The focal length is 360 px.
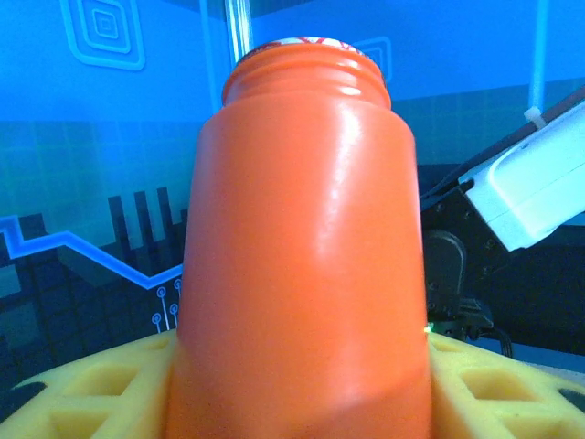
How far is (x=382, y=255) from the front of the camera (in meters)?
0.062

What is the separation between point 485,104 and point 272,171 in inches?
22.77

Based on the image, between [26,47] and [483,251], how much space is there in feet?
1.716

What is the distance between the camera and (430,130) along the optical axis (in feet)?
1.908

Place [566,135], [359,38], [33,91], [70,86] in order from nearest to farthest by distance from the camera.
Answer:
[566,135] < [33,91] < [70,86] < [359,38]

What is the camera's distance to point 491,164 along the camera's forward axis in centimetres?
22.4

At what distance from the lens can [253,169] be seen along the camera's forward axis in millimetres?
62

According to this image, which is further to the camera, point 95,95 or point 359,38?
point 359,38

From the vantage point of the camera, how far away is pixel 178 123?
0.611m

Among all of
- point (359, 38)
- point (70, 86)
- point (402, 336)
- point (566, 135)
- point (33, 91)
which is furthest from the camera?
point (359, 38)

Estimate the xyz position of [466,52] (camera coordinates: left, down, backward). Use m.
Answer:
(-0.261, -0.249, -0.528)

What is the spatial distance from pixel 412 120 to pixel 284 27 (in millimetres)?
307

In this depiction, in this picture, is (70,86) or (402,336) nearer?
(402,336)

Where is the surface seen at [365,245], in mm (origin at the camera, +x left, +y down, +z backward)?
(-12, 4, -60)

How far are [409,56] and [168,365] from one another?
619 millimetres

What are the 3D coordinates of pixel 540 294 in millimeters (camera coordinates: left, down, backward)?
(-390, 119, -553)

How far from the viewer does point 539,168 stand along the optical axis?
20.9cm

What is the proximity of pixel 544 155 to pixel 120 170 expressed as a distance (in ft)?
1.678

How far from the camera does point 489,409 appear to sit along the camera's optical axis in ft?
0.178

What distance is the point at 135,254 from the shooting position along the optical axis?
548 mm

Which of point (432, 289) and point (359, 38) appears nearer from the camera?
point (432, 289)

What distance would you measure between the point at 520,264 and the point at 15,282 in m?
0.701

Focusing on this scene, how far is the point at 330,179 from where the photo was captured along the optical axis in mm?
61
